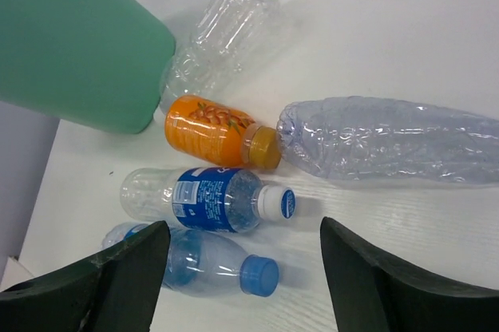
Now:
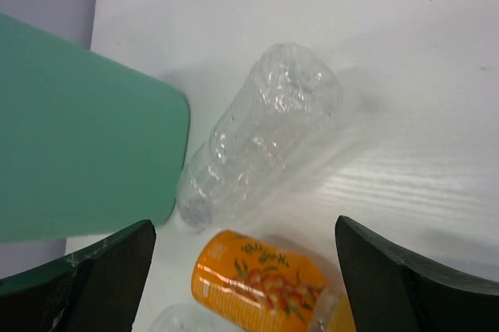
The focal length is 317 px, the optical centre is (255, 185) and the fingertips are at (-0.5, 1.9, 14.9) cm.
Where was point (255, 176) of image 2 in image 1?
[219, 58]
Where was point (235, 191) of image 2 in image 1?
[204, 69]
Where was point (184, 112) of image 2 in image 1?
[171, 44]
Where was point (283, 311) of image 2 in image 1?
[226, 125]
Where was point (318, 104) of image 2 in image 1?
[263, 4]
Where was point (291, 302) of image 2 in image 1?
[232, 120]
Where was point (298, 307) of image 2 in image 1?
[236, 124]
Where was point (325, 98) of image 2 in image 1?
[268, 3]
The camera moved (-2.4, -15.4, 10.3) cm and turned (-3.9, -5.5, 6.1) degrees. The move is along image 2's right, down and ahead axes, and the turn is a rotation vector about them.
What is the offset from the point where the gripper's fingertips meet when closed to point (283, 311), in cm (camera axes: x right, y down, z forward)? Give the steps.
In image 1: (226, 125)
Lens distortion: small
Without the rotation = (226, 125) rotated by (3.9, 5.5, -6.1) degrees = (249, 105)
Disparity in y = 105 - 311 = -206 px
Pixels from centre = 105 - 185 = -80 px
Depth = (focal length * move down - pixels from centre * move ahead) / disparity = (317 * (-15.4) - (-80) * 10.3) / (-206) = (-4881.8 - (-824)) / (-206) = -4057.8 / (-206) = 19.7 cm
Right of the camera = (x - centre x) * depth / focal length = (283 - 255) * 19.7 / 317 = 1.7 cm
Down from the camera = (y - centre y) * depth / focal length = (311 - 185) * 19.7 / 317 = 7.8 cm
From the fingertips = (right, down, depth) - fingertips = (1.7, 7.8, 19.7) - (-0.5, 1.9, 14.9) = (2.2, 5.9, 4.8) cm
Is that point where the fingertips would close? no
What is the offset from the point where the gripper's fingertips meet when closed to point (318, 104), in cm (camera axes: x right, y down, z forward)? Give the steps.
In image 1: (263, 4)
Lens distortion: small
Without the rotation = (263, 4) rotated by (3.9, 5.5, -6.1) degrees = (273, -28)
Disparity in y = -28 - 104 = -132 px
Pixels from centre = -28 - 185 = -213 px
Depth = (focal length * move down - pixels from centre * move ahead) / disparity = (317 * (-15.4) - (-213) * 10.3) / (-132) = (-4881.8 - (-2193.9)) / (-132) = -2687.9 / (-132) = 20.4 cm
Right of the camera = (x - centre x) * depth / focal length = (318 - 255) * 20.4 / 317 = 4.1 cm
Down from the camera = (y - centre y) * depth / focal length = (104 - 185) * 20.4 / 317 = -5.2 cm
From the fingertips = (right, down, depth) - fingertips = (4.1, -5.2, 20.4) - (-0.5, 1.9, 14.9) = (4.6, -7.1, 5.5) cm
Is that point where the fingertips would close? no
